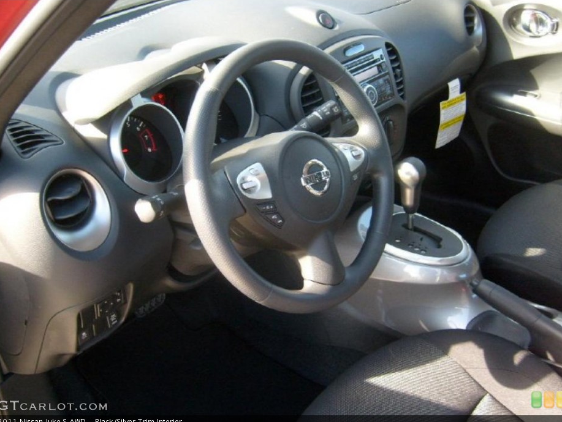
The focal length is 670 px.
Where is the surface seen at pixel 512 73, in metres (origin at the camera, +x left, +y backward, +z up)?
(-0.74, -2.15, 0.44)

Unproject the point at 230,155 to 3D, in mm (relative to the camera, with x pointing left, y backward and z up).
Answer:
(85, -1127, 93)

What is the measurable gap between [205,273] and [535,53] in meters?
1.26

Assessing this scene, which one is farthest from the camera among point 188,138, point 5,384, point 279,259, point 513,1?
point 513,1

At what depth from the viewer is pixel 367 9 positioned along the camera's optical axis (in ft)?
6.27

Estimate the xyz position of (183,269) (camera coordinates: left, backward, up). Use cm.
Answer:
(20, -138, -12)

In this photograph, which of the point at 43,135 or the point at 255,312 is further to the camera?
the point at 255,312

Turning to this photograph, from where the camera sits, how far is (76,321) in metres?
1.15

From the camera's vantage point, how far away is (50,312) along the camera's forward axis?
3.65 ft

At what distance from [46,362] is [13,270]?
222 millimetres

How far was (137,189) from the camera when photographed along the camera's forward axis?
3.89 ft

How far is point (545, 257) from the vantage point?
162 centimetres

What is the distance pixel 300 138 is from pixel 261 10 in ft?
2.12

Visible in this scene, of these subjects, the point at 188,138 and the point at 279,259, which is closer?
the point at 188,138

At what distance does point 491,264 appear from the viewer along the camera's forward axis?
1611 mm

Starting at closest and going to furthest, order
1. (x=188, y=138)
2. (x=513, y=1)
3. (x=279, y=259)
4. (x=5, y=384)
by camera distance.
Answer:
1. (x=188, y=138)
2. (x=5, y=384)
3. (x=279, y=259)
4. (x=513, y=1)

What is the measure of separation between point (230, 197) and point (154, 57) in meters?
0.42

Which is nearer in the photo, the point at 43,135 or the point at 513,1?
the point at 43,135

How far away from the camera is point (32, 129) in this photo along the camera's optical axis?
113cm

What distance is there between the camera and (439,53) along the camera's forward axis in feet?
6.56

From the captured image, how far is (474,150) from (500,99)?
0.67 ft

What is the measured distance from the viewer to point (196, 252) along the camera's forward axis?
1280 mm

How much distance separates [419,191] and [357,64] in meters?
0.42
